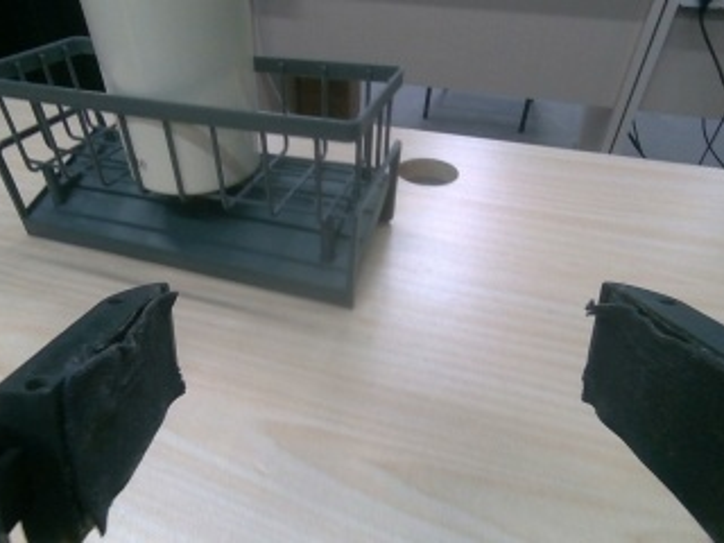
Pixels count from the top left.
Give me the range from the camera to the surface at (607, 473).
(A) 0.095 m (B) 0.457 m (C) 0.209 m (D) 1.000 m
C

Give me the range from the camera to the surface at (157, 55).
(A) 0.132 m (B) 0.041 m (C) 0.235 m (D) 0.074 m
C

Give me the range from the camera to the surface at (512, 207).
(A) 0.380 m (B) 0.223 m
A

